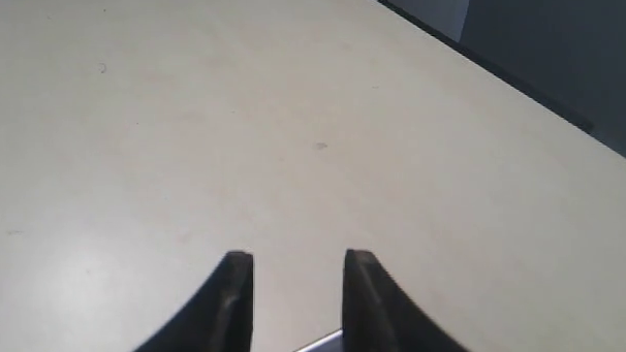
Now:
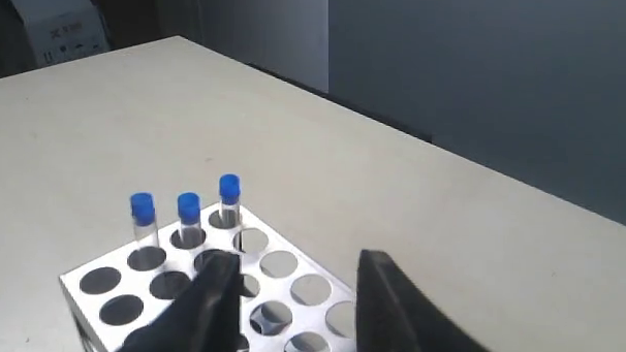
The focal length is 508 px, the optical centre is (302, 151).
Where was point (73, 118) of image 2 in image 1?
[153, 47]
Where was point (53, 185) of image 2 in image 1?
[111, 147]
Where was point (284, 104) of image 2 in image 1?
[425, 72]
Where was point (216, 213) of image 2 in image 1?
hidden
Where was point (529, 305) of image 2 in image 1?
out of view
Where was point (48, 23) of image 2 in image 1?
out of view
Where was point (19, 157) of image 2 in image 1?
[78, 94]
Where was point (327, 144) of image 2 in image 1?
[488, 149]
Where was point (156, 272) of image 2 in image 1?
out of view
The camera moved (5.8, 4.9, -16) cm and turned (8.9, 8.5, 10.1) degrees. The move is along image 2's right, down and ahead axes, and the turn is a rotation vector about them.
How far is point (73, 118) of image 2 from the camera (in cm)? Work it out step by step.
Same point in image 1: (153, 47)
Lens distortion: small
With the camera's turn undone = (153, 47) rotated by (-8.9, -8.5, -10.1) degrees = (60, 159)
Parallax in y = 159 − 118 = 41 px
Pixels from centre = 159 − 151 = 8 px
Depth = (focal length × move down − pixels from centre × move ahead) / parallax = (508 × 4.9 − 8 × (-16)) / 41 = (2489.2 − (-128)) / 41 = 2617.2 / 41 = 63.8 cm
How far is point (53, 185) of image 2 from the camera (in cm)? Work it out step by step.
Same point in image 1: (111, 147)
Lens distortion: small
With the camera's turn undone = (111, 147) rotated by (-8.9, -8.5, -10.1) degrees = (25, 273)
Parallax in y = 273 − 185 = 88 px
Pixels from centre = 273 − 151 = 122 px
Depth = (focal length × move down − pixels from centre × move ahead) / parallax = (508 × 4.9 − 122 × (-16)) / 88 = (2489.2 − (-1952)) / 88 = 4441.2 / 88 = 50.5 cm
